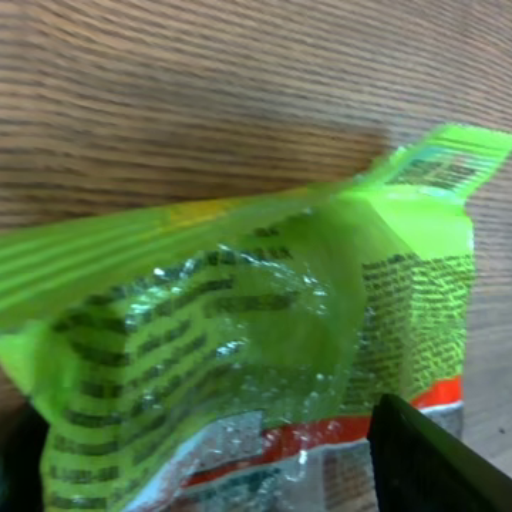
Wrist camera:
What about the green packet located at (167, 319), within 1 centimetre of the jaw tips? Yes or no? No
